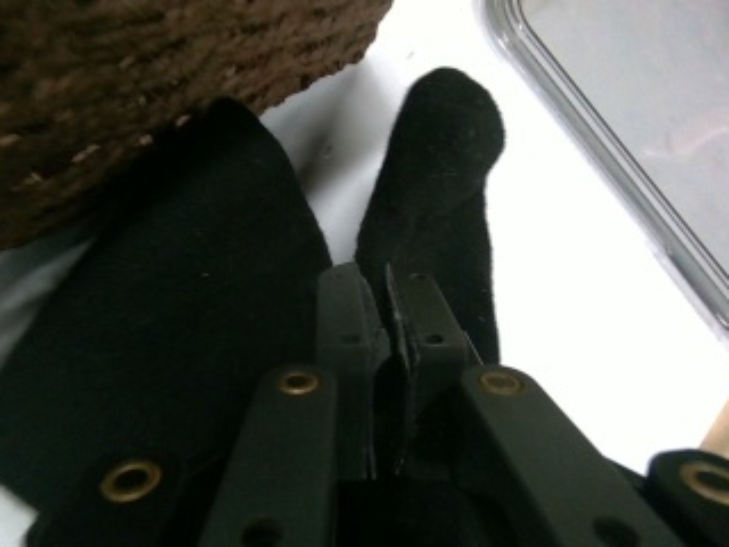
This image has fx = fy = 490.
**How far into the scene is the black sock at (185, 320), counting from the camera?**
approx. 0.106 meters

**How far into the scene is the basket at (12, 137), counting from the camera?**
approx. 0.086 meters

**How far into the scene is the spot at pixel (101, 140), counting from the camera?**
approx. 0.102 meters

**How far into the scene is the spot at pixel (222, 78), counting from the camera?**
approx. 0.117 meters

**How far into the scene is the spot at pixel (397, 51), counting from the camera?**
approx. 0.178 meters

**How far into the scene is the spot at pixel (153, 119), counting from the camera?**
approx. 0.110 meters

